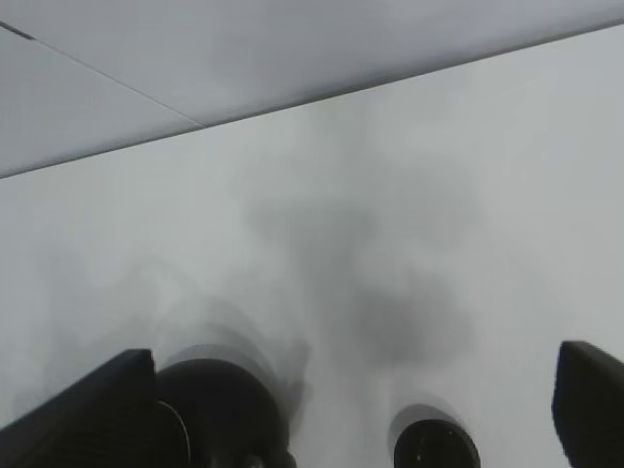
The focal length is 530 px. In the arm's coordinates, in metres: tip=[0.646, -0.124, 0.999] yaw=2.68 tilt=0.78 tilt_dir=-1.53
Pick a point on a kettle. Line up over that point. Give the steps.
Kettle: pixel (219, 427)
Going straight down, the gripper lands at: (502, 394)
Error right in the picture ≈ -0.154 m
Error up in the picture ≈ -0.018 m
Picture right, in the arm's axes = (cos(yaw), sin(yaw)) = (cos(2.68), sin(2.68)) = (-0.895, 0.445)
Picture up, in the arm's axes = (-sin(yaw), cos(yaw)) = (-0.445, -0.895)
Move = error right * picture right + error up * picture up = -0.154 * (-0.895, 0.445) + (-0.018) * (-0.445, -0.895) = (0.146, -0.052) m
Goal = tip + move = (0.646, -0.124) + (0.146, -0.052) = (0.792, -0.176) m
Distance to move = sqrt(0.146^2 + (-0.052)^2) = 0.155 m
Already lined up (within 0.02 m)? 0.155 >= 0.02, so no
